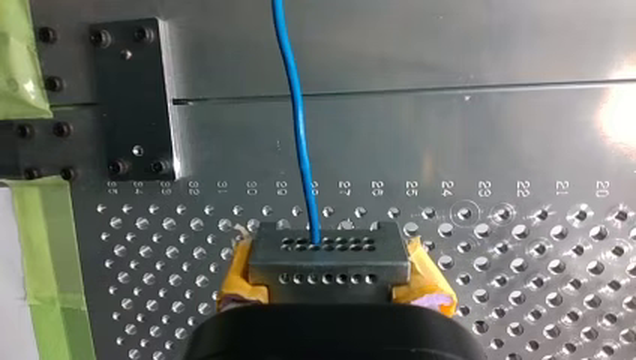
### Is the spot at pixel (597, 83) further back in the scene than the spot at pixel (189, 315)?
No.

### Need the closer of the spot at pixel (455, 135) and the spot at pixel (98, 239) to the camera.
The spot at pixel (455, 135).

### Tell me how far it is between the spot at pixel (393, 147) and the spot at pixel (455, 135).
3.5cm.

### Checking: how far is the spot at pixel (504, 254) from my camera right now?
26.2cm.

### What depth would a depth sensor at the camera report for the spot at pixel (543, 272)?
25.9cm.

